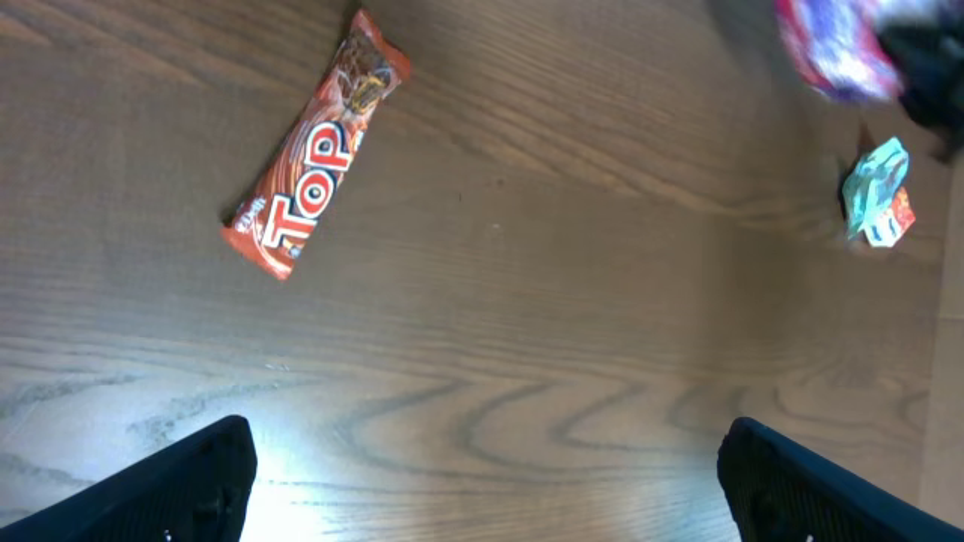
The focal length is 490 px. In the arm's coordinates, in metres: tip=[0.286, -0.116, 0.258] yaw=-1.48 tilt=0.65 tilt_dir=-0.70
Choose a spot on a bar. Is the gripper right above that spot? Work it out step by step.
Bar: at (318, 149)
Spot straight below the gripper: (295, 314)
Error right in the picture ≈ 0.010 m
Error up in the picture ≈ 0.109 m
Picture right, in the arm's axes = (cos(yaw), sin(yaw)) = (cos(-1.48), sin(-1.48)) = (0.091, -0.996)
Picture up, in the arm's axes = (-sin(yaw), cos(yaw)) = (0.996, 0.091)
Move = error right · picture right + error up · picture up = 0.010 · (0.091, -0.996) + 0.109 · (0.996, 0.091) = (0.109, 0.000) m
Goal = tip + move = (0.286, -0.116) + (0.109, 0.000) = (0.395, -0.116) m
Length of the move = √(0.109² + 0.000²) = 0.109 m
Lined up (within 0.02 m)? 0.109 ≥ 0.02, so no
